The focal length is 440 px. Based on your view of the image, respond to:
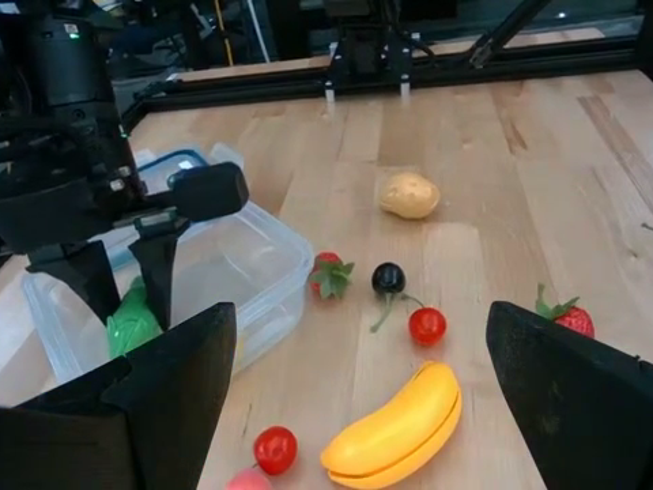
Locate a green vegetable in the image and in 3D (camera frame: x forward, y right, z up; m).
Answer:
(132, 327), at (0.281, -0.126, -0.053)

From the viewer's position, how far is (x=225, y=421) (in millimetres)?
279

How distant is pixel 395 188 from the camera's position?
0.398 meters

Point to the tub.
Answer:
(257, 266)

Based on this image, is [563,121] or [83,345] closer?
[83,345]

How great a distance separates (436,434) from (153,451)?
19.8 cm

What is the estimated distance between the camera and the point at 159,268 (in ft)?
0.936

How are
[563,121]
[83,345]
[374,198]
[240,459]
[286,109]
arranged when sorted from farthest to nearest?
[286,109]
[563,121]
[374,198]
[83,345]
[240,459]

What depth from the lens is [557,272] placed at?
1.107 feet

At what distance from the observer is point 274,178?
1.626ft

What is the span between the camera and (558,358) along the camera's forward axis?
3.05 inches

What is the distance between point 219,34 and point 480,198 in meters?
2.303

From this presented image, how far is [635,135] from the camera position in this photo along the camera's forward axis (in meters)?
0.467

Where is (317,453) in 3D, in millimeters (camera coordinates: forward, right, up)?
(255, -5, -122)

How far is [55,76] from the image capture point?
23.9 centimetres

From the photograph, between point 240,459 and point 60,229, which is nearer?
point 60,229

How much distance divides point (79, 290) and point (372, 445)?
0.680ft

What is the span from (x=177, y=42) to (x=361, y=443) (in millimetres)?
2979

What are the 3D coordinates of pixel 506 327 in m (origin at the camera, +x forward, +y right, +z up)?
(0.095, 0.039, -0.018)
